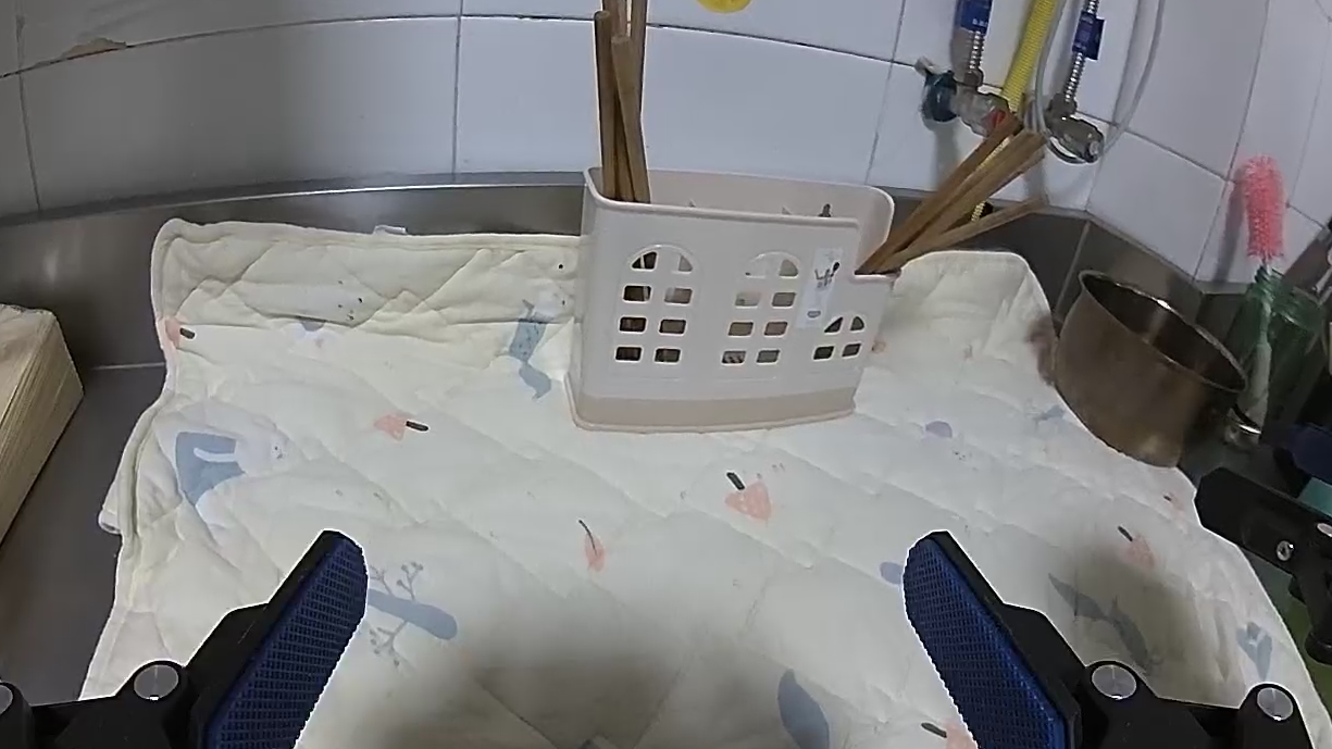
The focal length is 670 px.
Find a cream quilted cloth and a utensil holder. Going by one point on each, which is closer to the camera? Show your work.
Cream quilted cloth: at (637, 699), depth ≈ 25.0 cm
Utensil holder: at (727, 311), depth ≈ 36.8 cm
Comparison: 25.0 < 36.8
Closer: cream quilted cloth
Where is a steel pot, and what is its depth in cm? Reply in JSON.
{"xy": [1138, 370], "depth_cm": 39.6}
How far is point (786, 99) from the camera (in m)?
0.47
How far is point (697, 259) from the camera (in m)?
0.35
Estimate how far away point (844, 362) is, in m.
0.41
